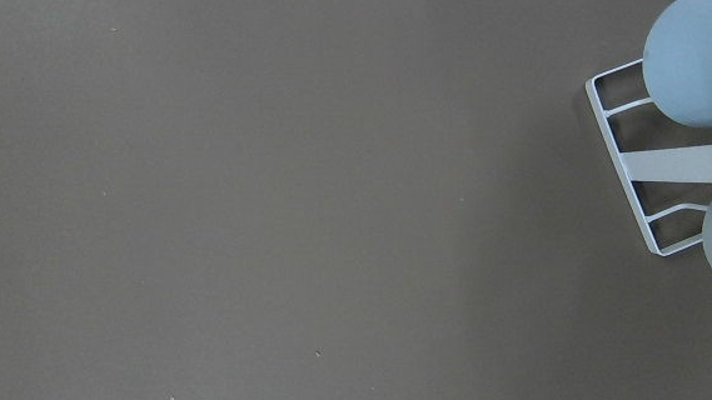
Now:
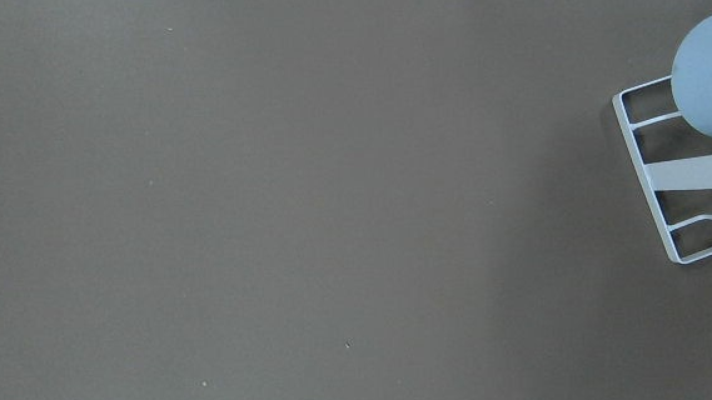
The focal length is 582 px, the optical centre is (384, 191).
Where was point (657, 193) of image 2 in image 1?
[634, 183]
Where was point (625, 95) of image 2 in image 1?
[597, 80]
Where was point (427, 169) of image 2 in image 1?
[392, 167]
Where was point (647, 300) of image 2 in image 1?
[626, 294]
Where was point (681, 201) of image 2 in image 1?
[660, 190]
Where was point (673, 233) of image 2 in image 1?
[652, 223]
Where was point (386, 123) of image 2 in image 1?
[347, 120]
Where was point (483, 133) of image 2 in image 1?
[450, 126]
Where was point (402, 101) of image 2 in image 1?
[363, 96]
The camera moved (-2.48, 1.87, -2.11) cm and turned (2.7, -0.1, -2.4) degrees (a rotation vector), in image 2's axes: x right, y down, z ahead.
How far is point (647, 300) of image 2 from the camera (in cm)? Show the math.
Match in image 1: (626, 294)
Lens distortion: small
Without the rotation = (626, 294) rotated by (-2.7, 0.1, 2.4) degrees = (624, 333)
Disparity in y = 333 − 300 = 33 px
Pixels from centre = 333 − 191 = 142 px
Depth = (focal length × move down − pixels from centre × move ahead) / disparity = (582 × 1.87 − 142 × (-2.11)) / 33 = (1088.34 − (-299.62)) / 33 = 1387.96 / 33 = 42.1 cm
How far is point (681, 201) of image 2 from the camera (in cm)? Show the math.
Match in image 1: (660, 190)
Lens distortion: small
Without the rotation = (660, 190) rotated by (-2.7, 0.1, 2.4) degrees = (661, 229)
Disparity in y = 229 − 201 = 28 px
Pixels from centre = 229 − 191 = 38 px
Depth = (focal length × move down − pixels from centre × move ahead) / disparity = (582 × 1.87 − 38 × (-2.11)) / 28 = (1088.34 − (-80.18)) / 28 = 1168.52 / 28 = 41.7 cm
